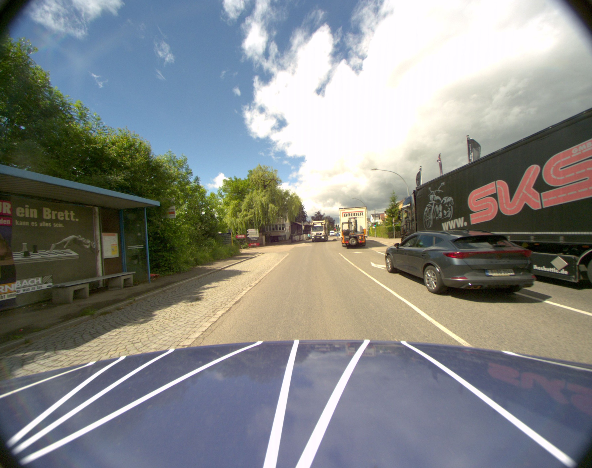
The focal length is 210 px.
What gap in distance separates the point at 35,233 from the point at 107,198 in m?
1.76

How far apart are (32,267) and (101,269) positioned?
64.0 inches

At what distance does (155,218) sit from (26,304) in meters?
3.99

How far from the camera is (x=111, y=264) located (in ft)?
23.0

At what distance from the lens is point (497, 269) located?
12.1ft

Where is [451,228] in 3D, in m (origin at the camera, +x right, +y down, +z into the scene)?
(6.63, -0.35, 8.91)

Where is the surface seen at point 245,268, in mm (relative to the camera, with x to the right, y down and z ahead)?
(-2815, 1722, 11274)

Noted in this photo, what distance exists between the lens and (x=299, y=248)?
2363cm

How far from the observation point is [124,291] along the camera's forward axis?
6.81m

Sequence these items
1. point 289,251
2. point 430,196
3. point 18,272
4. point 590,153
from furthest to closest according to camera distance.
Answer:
1. point 289,251
2. point 430,196
3. point 18,272
4. point 590,153

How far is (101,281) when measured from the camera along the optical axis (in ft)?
21.5

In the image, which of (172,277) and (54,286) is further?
(172,277)

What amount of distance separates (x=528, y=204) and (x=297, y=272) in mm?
7648

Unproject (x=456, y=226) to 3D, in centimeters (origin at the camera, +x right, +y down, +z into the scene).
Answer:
(674, -41, 881)

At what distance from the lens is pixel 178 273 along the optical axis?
31.7 feet

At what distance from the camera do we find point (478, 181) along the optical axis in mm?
7291

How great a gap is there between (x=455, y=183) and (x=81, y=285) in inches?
531

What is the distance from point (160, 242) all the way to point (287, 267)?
226 inches

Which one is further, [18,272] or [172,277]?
[172,277]

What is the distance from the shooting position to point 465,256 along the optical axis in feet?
13.2

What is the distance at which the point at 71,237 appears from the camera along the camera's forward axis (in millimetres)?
5878

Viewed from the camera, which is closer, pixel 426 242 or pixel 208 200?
pixel 426 242

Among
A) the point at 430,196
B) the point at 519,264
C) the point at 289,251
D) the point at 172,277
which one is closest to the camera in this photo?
the point at 519,264
